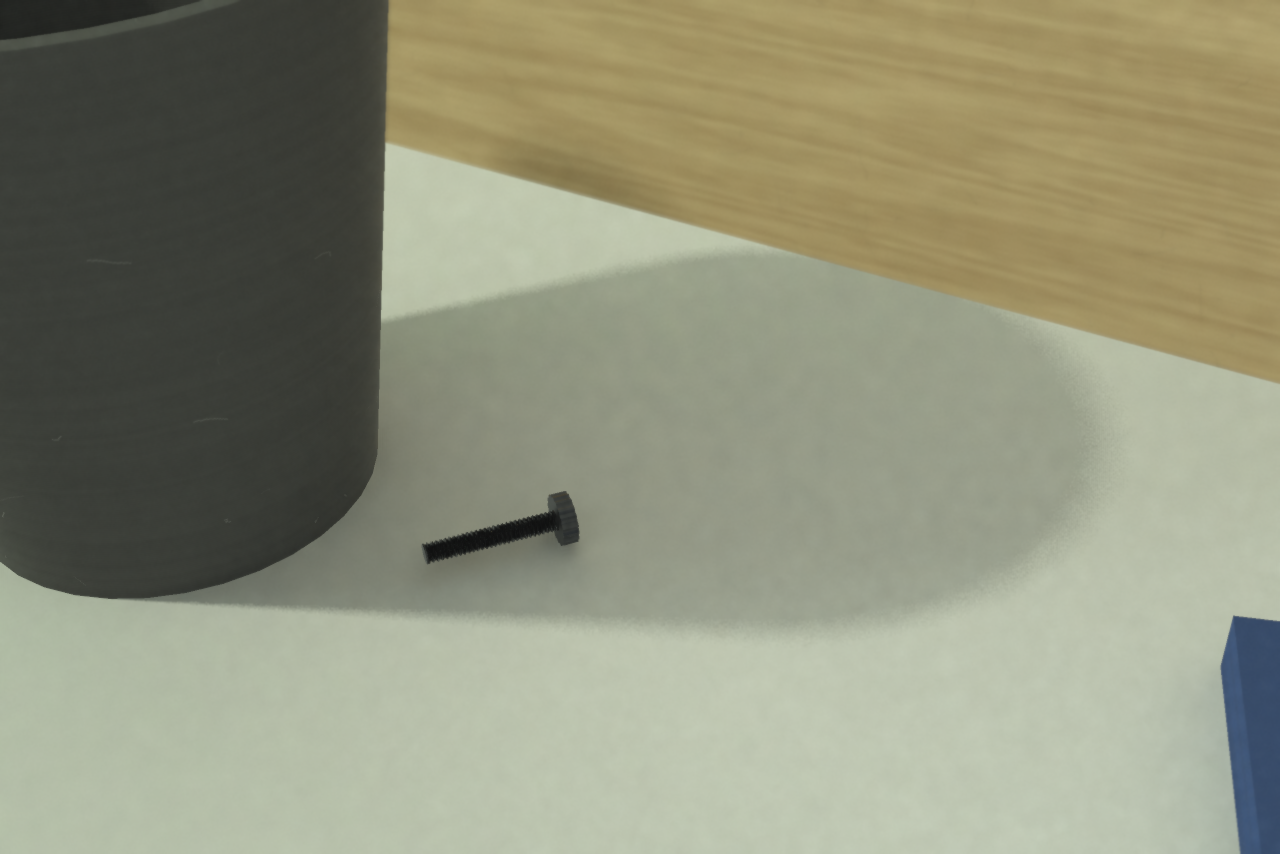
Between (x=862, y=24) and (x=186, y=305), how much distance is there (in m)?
0.391

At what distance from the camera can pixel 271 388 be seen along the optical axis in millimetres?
193

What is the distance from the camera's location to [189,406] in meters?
0.187

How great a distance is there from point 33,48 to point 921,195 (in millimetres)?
430

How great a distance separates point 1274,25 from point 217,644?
37.7 cm

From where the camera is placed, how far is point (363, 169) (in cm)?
19.2

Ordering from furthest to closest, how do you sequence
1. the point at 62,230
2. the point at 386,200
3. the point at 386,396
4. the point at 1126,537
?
the point at 386,200
the point at 386,396
the point at 1126,537
the point at 62,230

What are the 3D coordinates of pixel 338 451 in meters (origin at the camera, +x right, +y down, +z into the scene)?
(-0.041, 0.003, 0.211)

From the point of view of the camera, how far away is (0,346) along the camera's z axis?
0.176 meters

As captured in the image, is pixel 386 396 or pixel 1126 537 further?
pixel 386 396

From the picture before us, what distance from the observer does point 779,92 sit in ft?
1.834

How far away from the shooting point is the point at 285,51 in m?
0.168

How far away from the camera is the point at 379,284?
212 millimetres

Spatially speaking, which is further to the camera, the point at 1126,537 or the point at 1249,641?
the point at 1126,537

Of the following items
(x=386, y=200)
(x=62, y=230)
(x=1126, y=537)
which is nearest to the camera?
(x=62, y=230)

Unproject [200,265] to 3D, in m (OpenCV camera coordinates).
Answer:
(-0.049, -0.018, 0.175)

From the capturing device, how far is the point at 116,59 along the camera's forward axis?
0.155 m

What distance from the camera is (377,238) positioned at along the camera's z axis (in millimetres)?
205

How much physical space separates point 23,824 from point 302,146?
0.083 meters

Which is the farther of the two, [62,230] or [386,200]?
[386,200]

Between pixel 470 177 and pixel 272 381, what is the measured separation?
0.120 meters

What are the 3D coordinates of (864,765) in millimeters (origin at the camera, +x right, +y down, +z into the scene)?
(26, 39, 179)
